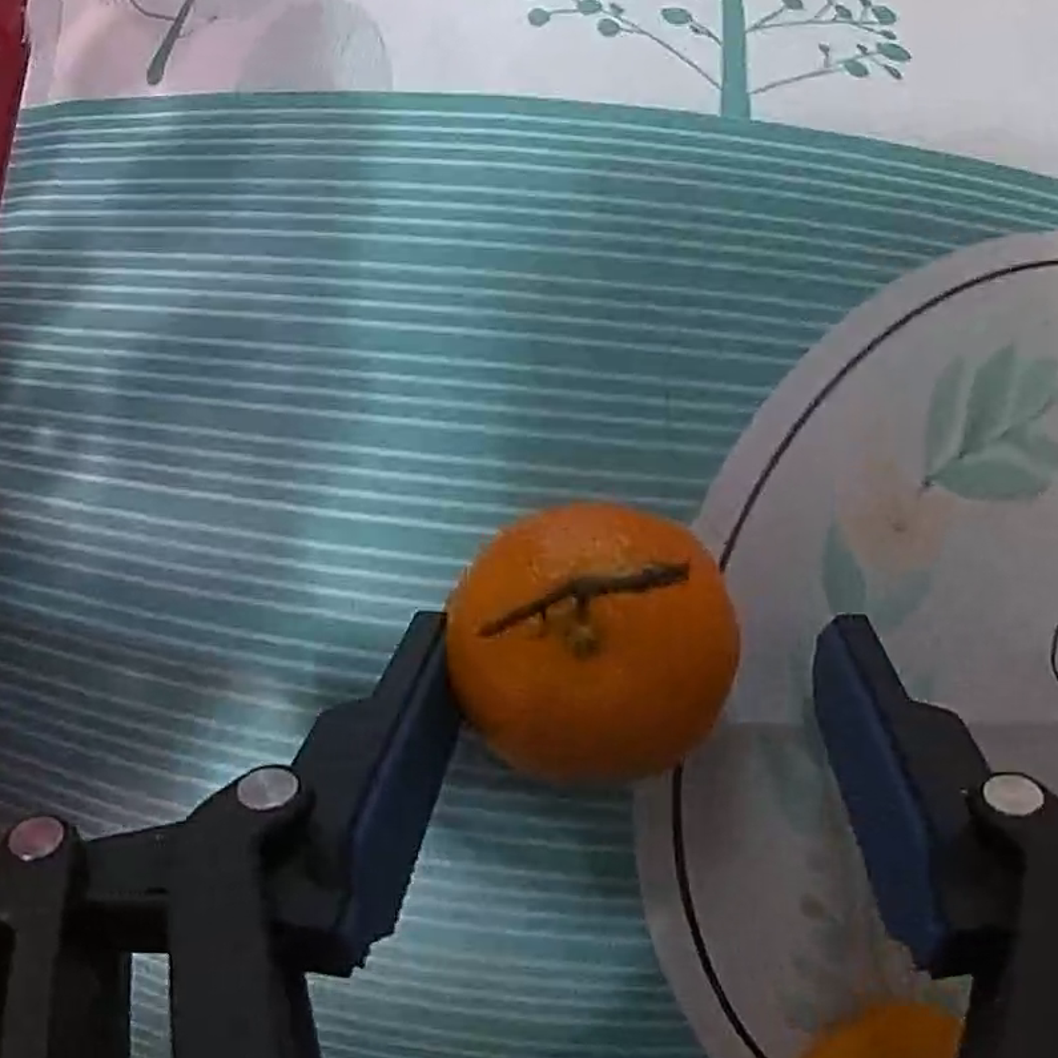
Operator: So how far away from us is the orange near x=592, y=622 in this picture? A rough figure will do.
Robot: The orange near x=592, y=622 sits about 0.10 metres away.
Operator: will need to grip the orange near x=592, y=622, how wide is it
A rough figure will do.
Robot: Somewhere near 0.04 metres.
